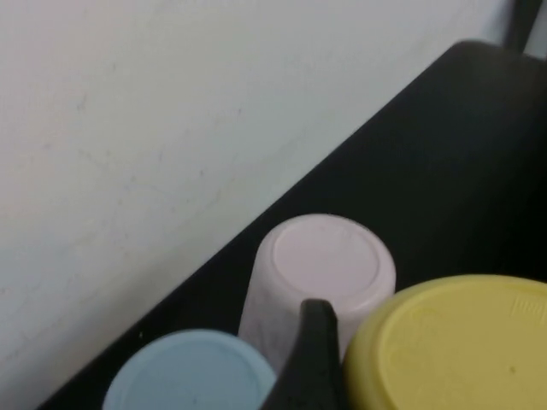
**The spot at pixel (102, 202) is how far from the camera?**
28.6 cm

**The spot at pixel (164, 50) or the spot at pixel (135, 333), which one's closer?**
the spot at pixel (164, 50)

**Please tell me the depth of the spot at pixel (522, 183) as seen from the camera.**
50.6 cm

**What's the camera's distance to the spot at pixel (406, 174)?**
50.8 cm

